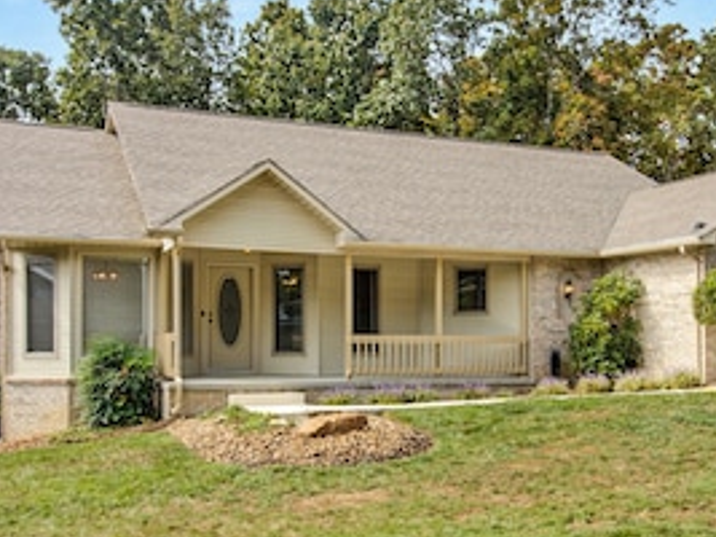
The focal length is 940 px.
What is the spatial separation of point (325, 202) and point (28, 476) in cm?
878

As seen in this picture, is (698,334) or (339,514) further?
(698,334)

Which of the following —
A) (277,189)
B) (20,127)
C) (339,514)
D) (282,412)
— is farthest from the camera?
(20,127)

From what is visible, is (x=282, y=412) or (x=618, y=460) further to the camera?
(x=282, y=412)

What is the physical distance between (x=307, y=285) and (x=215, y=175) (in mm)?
2639

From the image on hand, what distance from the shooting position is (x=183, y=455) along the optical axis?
1114cm

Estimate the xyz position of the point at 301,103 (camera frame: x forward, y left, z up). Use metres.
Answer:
(32.43, 1.82, 5.45)

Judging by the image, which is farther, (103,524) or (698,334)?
(698,334)

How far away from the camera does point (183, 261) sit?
17798mm

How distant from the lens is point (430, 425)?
11.8 meters

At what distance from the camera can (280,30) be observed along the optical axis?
33565mm

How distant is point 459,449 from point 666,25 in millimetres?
27896

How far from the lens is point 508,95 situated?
33.4 meters

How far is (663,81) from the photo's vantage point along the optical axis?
3419 cm

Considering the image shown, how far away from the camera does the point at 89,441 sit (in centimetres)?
1324

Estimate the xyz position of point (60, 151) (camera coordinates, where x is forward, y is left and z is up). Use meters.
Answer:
(18.76, 5.66, 2.18)

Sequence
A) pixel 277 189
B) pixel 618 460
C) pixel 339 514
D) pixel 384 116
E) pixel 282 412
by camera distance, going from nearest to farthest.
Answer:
pixel 339 514 → pixel 618 460 → pixel 282 412 → pixel 277 189 → pixel 384 116

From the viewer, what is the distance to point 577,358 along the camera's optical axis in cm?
1804

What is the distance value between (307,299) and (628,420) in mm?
7984

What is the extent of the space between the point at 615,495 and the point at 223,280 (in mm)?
11407

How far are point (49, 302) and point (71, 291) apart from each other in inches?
15.1

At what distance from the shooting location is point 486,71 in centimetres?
3467

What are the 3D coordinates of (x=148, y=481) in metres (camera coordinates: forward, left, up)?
(9.68, 2.14, -2.21)
